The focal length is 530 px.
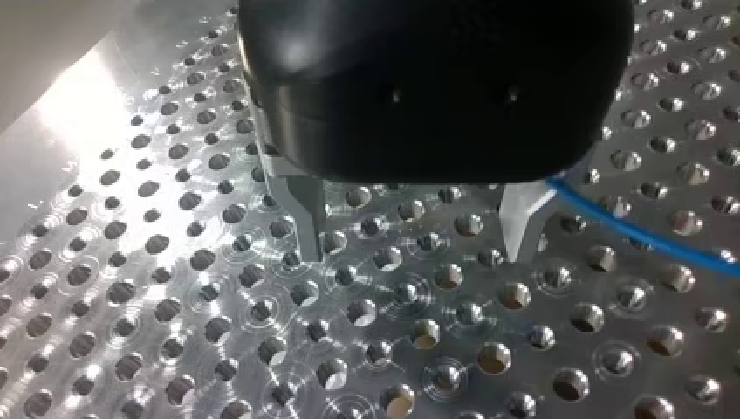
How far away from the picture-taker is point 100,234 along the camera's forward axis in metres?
0.195

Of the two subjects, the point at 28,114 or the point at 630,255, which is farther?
the point at 28,114

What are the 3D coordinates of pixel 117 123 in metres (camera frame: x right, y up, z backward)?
(-0.112, 0.044, -0.230)

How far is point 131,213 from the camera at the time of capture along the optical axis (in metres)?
0.198

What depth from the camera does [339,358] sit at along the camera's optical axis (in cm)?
15.2

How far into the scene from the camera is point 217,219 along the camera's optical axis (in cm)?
19.0

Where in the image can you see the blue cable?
(637, 233)

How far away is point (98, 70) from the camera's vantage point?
25.6 cm

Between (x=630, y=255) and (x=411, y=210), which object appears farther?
(x=411, y=210)

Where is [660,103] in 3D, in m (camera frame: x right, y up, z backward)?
(0.100, 0.043, -0.188)

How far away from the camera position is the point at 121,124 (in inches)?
9.02

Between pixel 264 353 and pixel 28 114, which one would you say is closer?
pixel 264 353

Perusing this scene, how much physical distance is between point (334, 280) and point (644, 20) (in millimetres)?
164

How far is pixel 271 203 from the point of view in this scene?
192 mm

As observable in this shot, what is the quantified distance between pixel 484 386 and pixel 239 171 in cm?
11.9

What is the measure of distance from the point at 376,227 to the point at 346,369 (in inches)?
1.90

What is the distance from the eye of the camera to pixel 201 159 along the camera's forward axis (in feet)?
0.686

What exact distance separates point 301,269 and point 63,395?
3.13 inches
